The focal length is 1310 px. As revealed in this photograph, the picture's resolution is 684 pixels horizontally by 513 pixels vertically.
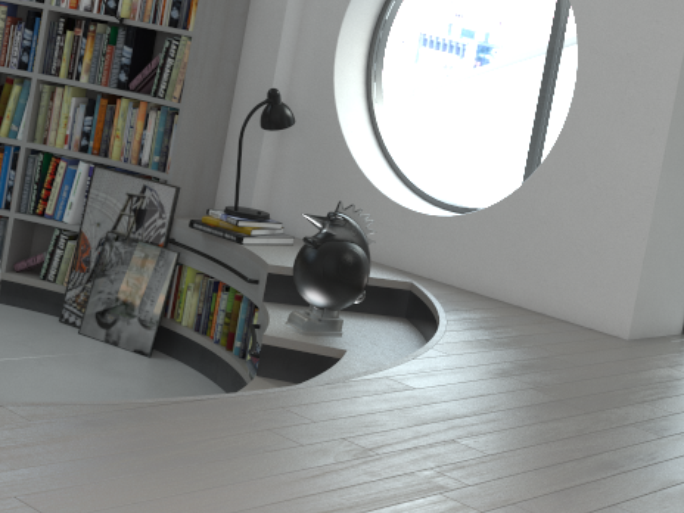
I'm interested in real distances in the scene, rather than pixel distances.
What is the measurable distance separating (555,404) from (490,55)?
108ft

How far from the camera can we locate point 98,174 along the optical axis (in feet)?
23.3

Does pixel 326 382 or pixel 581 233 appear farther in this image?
pixel 581 233

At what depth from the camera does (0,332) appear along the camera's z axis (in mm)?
6773

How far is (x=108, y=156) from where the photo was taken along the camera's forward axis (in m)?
7.18

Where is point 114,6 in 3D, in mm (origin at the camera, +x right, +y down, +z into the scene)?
(-1225, -1347, 7054)

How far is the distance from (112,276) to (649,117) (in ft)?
9.70

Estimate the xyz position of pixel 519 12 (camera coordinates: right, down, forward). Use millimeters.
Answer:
(4992, -6860, 36174)

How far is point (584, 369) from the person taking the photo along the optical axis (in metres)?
4.91

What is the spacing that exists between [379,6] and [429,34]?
3001 centimetres

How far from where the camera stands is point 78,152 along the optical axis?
23.6ft

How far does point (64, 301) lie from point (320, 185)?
1.54 m

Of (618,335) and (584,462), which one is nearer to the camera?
(584,462)

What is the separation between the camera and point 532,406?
4.22m

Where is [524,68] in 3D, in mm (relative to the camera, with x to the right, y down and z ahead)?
(3645, -3761, 25833)

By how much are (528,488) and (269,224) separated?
338 cm

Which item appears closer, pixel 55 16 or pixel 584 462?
pixel 584 462

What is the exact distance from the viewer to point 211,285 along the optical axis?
6.65m

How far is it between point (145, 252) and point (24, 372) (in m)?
0.99

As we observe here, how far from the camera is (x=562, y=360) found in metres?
5.00

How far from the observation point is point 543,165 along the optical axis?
593 centimetres

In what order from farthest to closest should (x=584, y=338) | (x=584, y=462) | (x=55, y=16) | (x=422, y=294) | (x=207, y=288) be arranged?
(x=55, y=16), (x=207, y=288), (x=422, y=294), (x=584, y=338), (x=584, y=462)

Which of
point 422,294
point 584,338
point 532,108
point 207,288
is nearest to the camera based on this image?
point 584,338
